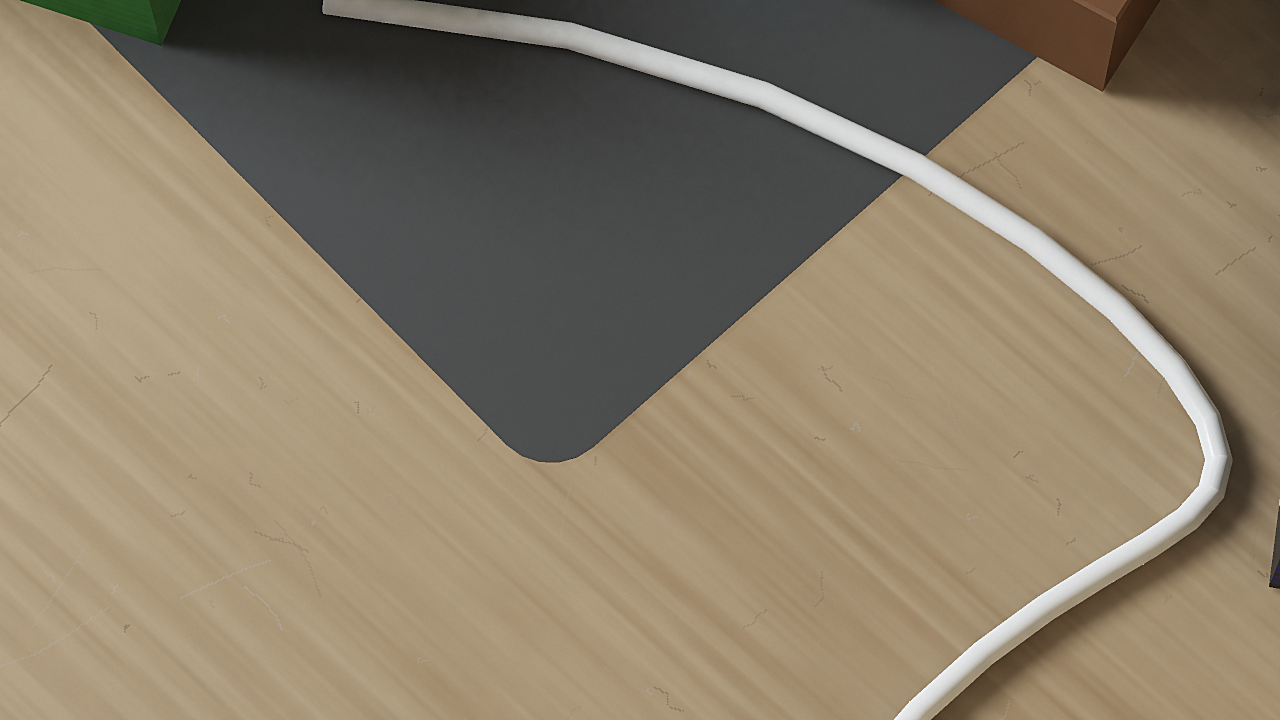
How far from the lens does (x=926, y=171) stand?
96.7 cm

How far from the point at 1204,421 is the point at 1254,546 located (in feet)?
0.10

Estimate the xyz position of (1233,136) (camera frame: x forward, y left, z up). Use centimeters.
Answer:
(97.6, -13.3, 5.0)

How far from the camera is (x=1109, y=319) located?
958mm

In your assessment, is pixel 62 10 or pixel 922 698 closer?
pixel 922 698

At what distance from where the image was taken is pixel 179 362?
0.96 m

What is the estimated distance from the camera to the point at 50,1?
38.81 inches

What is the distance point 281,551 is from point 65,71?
0.413 feet

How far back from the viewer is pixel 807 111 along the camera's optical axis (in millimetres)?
973

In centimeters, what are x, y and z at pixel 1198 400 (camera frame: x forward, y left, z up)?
(94.7, -12.1, -0.9)

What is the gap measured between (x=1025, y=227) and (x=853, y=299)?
0.04 m

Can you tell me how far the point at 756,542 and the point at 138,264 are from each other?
151 millimetres

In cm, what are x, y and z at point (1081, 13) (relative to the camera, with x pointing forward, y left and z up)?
(95.2, -9.6, 7.5)

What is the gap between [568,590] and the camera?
0.94m

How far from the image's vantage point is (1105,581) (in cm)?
93.3

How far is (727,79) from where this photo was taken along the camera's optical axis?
976mm

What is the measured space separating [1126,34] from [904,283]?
2.92 inches

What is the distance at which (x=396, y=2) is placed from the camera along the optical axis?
3.228ft

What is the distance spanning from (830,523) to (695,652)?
4.1 cm
